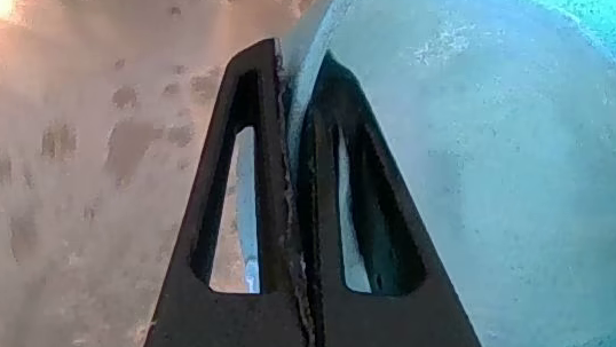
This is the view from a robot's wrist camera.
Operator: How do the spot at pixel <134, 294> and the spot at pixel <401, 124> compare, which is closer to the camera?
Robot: spot at pixel <401, 124>
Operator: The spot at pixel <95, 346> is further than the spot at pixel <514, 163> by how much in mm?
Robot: 149
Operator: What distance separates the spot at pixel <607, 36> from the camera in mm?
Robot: 166
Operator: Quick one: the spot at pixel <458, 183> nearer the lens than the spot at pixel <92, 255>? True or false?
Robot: True
